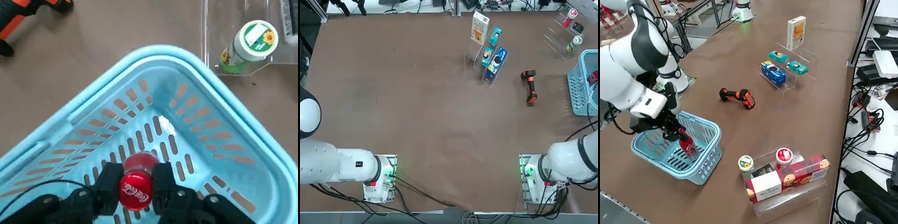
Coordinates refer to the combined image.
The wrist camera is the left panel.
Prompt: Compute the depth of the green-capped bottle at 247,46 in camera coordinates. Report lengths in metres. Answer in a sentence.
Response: The estimated depth of the green-capped bottle at 247,46 from the camera is 0.253 m.

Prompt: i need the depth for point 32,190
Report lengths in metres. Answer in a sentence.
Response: The z-distance from the camera to point 32,190 is 0.264 m.

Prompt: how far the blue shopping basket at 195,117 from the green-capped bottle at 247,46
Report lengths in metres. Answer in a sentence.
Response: The blue shopping basket at 195,117 and the green-capped bottle at 247,46 are 0.123 m apart.

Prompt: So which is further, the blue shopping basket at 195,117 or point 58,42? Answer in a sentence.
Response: Between point 58,42 and the blue shopping basket at 195,117, the one that lies farther from the camera is point 58,42.

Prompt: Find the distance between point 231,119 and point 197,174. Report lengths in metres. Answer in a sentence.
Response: A straight line from point 231,119 to point 197,174 would be 0.196 m long.

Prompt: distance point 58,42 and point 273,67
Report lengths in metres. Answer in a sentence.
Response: Measured point to point, point 58,42 and point 273,67 are 0.451 m apart.

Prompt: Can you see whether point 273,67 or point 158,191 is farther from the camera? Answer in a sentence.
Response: In terms of distance to the camera, between point 273,67 and point 158,191 the larger belongs to point 273,67.

